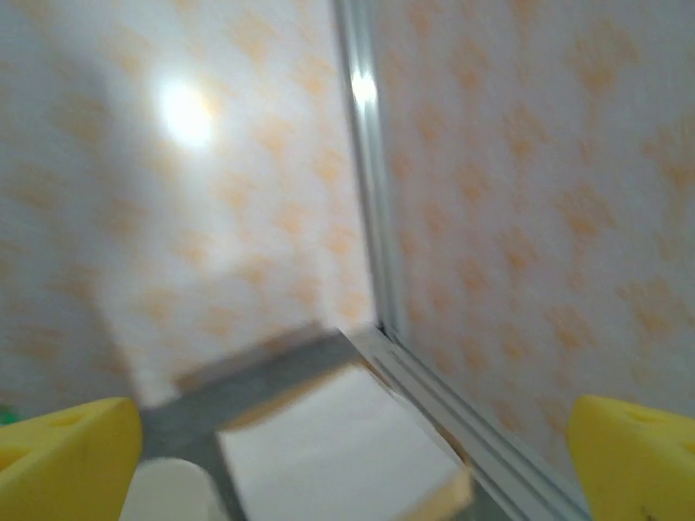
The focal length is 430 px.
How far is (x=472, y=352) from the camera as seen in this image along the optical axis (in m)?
0.584

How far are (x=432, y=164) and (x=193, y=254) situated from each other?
13.47 inches

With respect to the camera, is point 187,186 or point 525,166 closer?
point 525,166

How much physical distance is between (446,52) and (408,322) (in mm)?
441

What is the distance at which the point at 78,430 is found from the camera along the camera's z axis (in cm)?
7.5

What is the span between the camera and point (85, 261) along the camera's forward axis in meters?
0.524

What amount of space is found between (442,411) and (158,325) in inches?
16.39

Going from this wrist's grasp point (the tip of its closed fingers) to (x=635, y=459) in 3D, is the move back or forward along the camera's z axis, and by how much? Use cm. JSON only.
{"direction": "back", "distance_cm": 2.1}

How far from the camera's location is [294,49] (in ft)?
1.807

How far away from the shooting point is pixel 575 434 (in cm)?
9.1

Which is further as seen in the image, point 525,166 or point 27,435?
point 525,166

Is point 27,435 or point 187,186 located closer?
point 27,435

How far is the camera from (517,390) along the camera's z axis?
520mm

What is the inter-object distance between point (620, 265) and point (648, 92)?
0.134m

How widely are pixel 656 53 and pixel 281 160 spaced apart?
0.437 m

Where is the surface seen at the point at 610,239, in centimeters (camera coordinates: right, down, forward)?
(21.2, -1.4, 34.5)

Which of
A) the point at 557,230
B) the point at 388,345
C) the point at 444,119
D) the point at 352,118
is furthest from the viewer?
the point at 388,345

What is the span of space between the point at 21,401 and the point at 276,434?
0.345 meters

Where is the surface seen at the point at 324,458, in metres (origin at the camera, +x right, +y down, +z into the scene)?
(-0.030, 0.217, 0.454)

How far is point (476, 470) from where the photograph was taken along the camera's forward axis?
49.7cm

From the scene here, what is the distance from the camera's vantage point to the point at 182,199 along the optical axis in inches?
21.76

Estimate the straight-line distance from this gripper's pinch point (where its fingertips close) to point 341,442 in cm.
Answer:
41.4

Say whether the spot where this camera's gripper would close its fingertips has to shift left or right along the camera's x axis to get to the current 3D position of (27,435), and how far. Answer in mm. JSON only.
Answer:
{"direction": "left", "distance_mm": 56}

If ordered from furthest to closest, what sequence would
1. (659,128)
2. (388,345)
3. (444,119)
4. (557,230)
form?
(388,345)
(444,119)
(557,230)
(659,128)

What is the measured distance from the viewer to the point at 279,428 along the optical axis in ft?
1.638

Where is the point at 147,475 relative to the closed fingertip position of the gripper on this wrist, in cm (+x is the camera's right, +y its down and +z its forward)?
(-14.0, 11.4, 19.3)

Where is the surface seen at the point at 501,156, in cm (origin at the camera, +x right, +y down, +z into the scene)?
(14.9, -10.0, 42.3)
